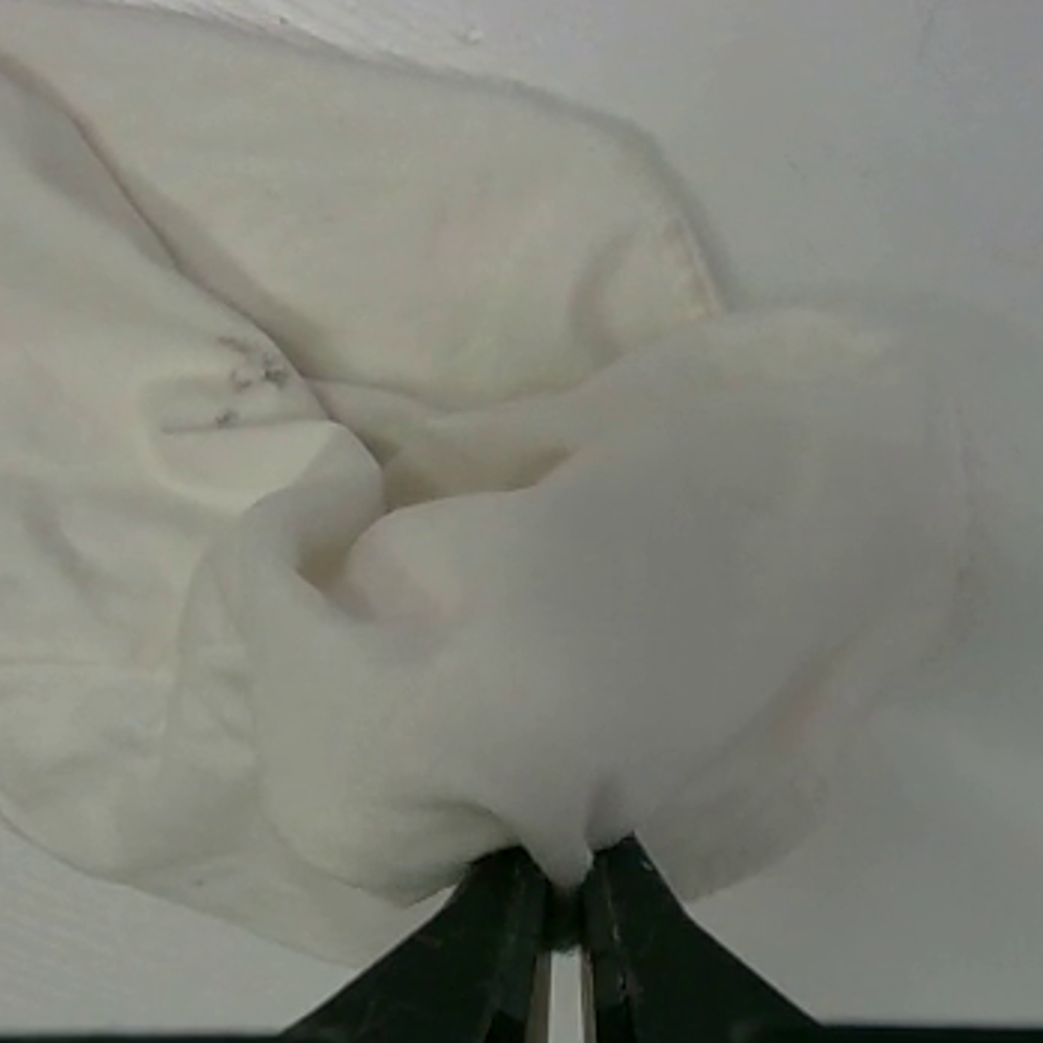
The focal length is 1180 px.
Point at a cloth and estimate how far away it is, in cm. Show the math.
Pixel: (281, 430)
Edge pixels: (154, 888), (337, 56)
Size in pixels = √((337 - 154)² + (888 - 56)²) = 852 px
Physical size ≈ 17.6 cm
Distance from the camera = focal length · physical size / size in pixels = 1180 · 17.6 / 852 = 24.4 cm
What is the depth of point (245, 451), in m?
0.235
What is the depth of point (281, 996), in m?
0.302
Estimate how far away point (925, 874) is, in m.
0.303
